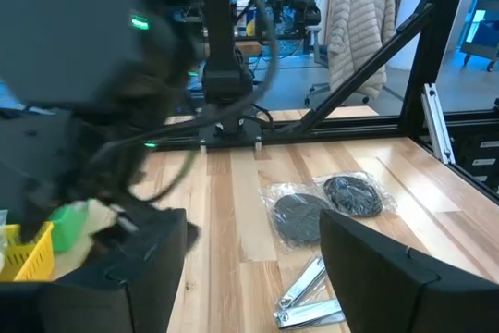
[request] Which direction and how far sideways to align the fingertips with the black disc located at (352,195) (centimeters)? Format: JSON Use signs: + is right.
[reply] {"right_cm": 16.0}
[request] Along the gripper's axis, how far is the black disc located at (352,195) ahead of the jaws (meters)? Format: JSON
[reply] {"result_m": 0.285}
